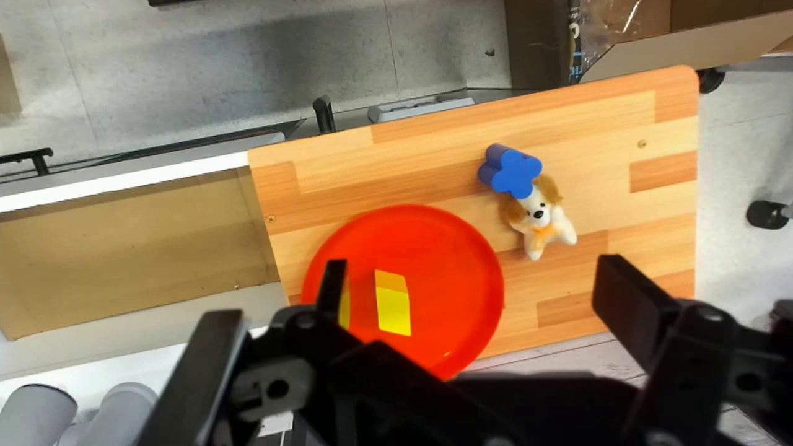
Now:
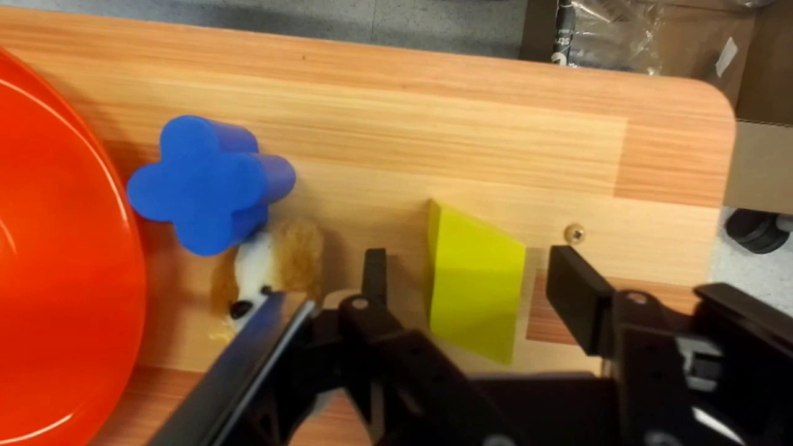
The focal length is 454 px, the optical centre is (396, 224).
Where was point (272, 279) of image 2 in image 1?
[542, 200]
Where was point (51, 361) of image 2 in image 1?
[442, 268]
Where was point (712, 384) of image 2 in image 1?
on the gripper
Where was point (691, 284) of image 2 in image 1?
[692, 149]
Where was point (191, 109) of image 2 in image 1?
[471, 143]
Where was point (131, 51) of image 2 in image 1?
[441, 126]
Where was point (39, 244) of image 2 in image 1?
[424, 221]
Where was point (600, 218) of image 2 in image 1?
[651, 134]
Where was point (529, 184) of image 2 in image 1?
[619, 129]
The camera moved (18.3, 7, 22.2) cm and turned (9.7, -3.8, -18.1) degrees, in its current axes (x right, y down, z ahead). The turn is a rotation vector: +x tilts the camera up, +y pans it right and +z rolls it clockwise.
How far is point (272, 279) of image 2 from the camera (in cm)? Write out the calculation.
Match in image 1: (542, 200)
Lens distortion: small
With the camera's turn undone = (542, 200) rotated by (-9.7, 3.8, 18.1) degrees = (566, 330)
Shift in x = 566 - 272 = 294 px
Pixels from centre = 566 - 396 = 170 px
Depth = (focal length × move right - pixels from centre × move ahead) / shift = (454 × 18.3 - 170 × 22.2) / 294 = (8308.2 - 3774) / 294 = 4534.2 / 294 = 15.4 cm
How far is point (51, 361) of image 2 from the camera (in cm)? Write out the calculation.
Match in image 1: (442, 268)
Lens distortion: small
With the camera's turn undone = (442, 268) rotated by (-9.7, 3.8, 18.1) degrees = (445, 365)
Shift in x = 445 - 51 = 394 px
Pixels from centre = 445 - 396 = 49 px
Depth = (focal length × move right - pixels from centre × move ahead) / shift = (454 × 18.3 - 49 × 22.2) / 394 = (8308.2 - 1087.8) / 394 = 7220.4 / 394 = 18.3 cm
